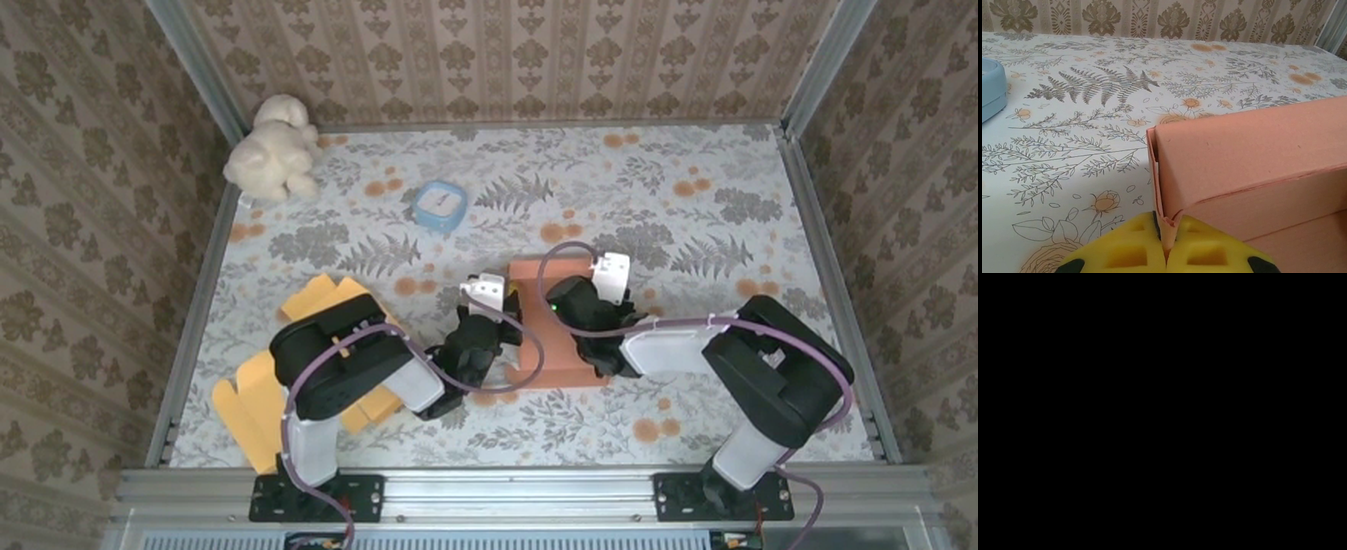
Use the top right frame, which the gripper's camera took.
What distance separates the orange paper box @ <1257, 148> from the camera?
Around 3 inches.
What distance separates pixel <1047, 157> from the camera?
Around 8 inches.
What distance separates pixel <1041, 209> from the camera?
Around 7 inches.
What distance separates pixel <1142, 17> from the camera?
Around 19 inches.
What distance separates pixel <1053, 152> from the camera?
Around 8 inches.
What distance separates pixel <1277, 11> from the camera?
Around 23 inches.
